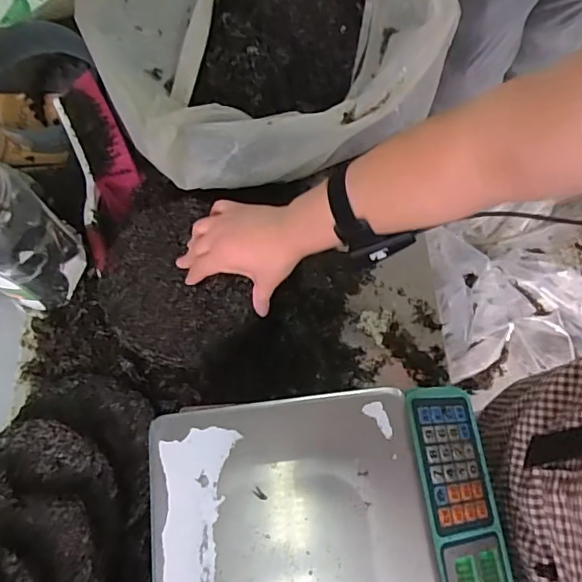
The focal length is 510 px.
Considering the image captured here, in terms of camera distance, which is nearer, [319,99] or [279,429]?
[279,429]

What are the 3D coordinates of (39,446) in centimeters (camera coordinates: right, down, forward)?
(-29.4, 18.2, 59.5)

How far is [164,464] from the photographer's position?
449 mm

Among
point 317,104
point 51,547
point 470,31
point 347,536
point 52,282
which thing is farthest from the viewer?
point 470,31

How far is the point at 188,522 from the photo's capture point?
1.419ft

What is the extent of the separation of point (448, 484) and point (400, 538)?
8.1cm

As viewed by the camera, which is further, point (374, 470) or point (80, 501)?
point (80, 501)

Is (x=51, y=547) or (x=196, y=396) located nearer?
(x=51, y=547)

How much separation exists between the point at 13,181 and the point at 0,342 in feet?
0.796

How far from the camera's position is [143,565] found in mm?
583

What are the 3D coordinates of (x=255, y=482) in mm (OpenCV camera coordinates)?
(-31, 166, 443)

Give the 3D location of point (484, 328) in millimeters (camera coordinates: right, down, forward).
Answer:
(453, 88, 1197)

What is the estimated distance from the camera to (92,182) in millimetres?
724

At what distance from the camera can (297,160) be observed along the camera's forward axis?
64.8cm

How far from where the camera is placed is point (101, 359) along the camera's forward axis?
669 mm

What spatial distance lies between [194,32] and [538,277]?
843mm

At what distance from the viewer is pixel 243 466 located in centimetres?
44.7

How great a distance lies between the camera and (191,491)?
441 mm

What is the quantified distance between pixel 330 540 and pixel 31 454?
37.6 centimetres

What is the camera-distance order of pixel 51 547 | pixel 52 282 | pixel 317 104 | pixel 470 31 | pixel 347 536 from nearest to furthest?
pixel 347 536, pixel 51 547, pixel 52 282, pixel 317 104, pixel 470 31

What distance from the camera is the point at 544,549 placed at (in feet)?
1.528

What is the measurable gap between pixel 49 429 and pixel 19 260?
0.658 feet

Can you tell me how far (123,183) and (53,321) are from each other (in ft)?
0.717
